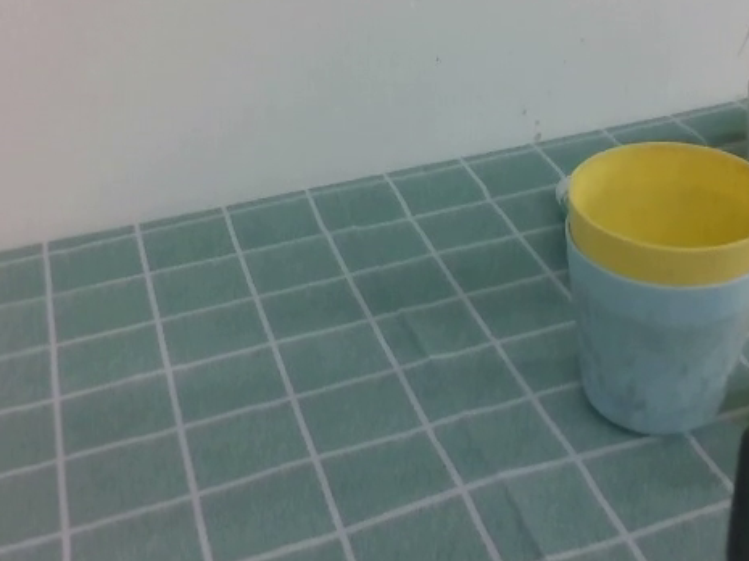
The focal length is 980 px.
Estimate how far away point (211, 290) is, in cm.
51.9
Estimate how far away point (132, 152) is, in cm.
55.5
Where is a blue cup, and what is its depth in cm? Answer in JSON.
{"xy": [657, 347], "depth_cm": 37.4}
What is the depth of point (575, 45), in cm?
61.6
